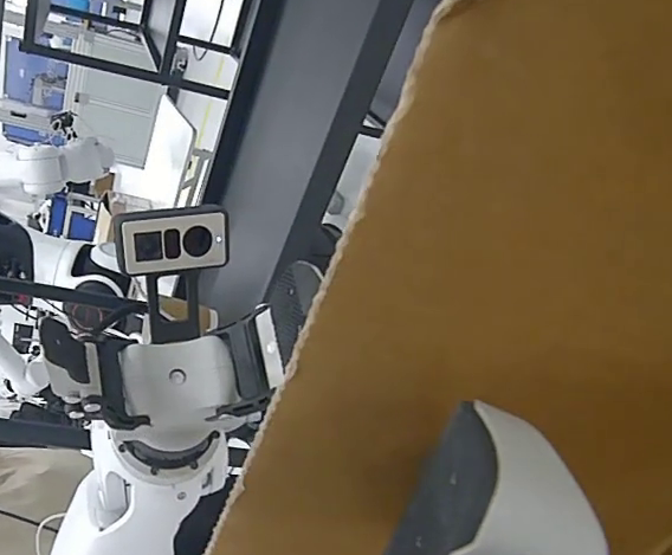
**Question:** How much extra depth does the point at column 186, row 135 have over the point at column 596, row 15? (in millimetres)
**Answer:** 1540 millimeters

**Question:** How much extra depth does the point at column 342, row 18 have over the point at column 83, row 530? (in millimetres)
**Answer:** 175 millimeters

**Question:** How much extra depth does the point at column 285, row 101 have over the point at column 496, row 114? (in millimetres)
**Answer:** 535 millimeters

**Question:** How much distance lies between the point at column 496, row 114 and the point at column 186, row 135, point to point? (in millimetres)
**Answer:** 1641 millimeters

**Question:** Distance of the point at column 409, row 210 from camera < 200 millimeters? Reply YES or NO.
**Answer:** YES

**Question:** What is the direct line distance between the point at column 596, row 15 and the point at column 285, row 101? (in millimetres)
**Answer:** 561 millimeters

